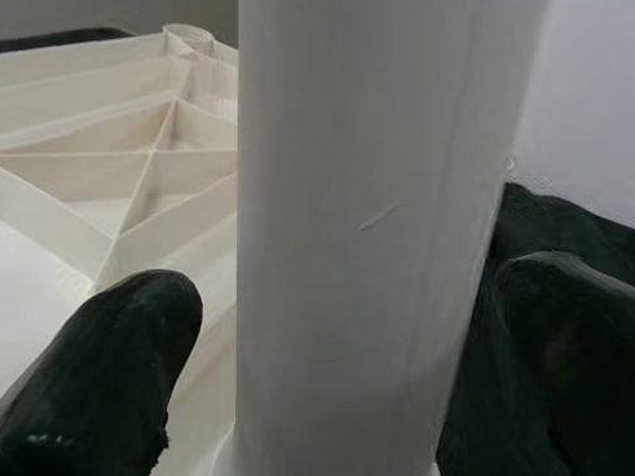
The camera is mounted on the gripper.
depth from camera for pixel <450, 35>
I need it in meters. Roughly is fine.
Approximately 0.06 m.

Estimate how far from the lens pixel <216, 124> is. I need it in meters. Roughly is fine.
0.41 m.

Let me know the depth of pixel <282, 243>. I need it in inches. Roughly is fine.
Around 3 in.

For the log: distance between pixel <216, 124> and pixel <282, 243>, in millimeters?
approx 351 mm

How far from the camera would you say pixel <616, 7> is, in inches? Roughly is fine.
It's roughly 17 in from the lens.

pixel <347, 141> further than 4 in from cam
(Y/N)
N

